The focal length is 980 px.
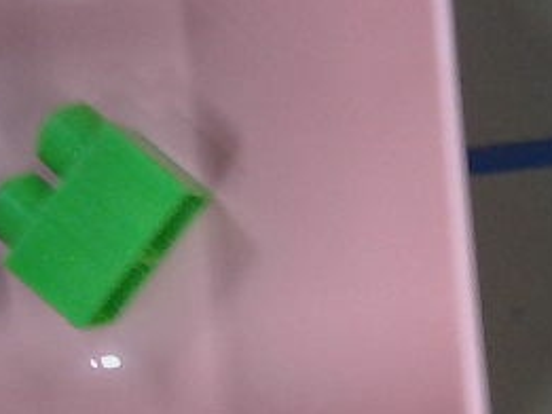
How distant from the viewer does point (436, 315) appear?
35.3 centimetres

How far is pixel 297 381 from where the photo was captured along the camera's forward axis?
364 millimetres

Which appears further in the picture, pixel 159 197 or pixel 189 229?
pixel 189 229

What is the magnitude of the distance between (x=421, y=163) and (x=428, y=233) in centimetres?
2.5

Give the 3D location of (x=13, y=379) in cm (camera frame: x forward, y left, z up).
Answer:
(39.0, 10.2, -6.7)

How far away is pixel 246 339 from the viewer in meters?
0.369

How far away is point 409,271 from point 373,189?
3.3cm

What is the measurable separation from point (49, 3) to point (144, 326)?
128 mm

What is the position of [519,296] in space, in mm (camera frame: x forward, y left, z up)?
(349, -88, -32)

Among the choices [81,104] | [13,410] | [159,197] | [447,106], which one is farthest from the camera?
[13,410]

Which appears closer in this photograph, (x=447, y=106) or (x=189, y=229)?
(x=447, y=106)

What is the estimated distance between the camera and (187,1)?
37.7cm

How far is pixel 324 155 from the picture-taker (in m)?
0.364

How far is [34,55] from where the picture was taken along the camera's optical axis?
1.283 ft

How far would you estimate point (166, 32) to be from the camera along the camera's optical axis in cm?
37.9

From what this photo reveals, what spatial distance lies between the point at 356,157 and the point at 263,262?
0.052 metres

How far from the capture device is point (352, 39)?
362mm

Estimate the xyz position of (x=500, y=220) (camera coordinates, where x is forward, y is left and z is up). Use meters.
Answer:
(0.351, -0.081, -0.005)

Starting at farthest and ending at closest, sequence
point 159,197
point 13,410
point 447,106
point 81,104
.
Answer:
point 13,410 > point 81,104 > point 159,197 > point 447,106

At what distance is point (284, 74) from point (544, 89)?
95mm

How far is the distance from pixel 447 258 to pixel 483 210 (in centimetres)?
2.2

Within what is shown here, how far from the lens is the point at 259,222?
369 mm
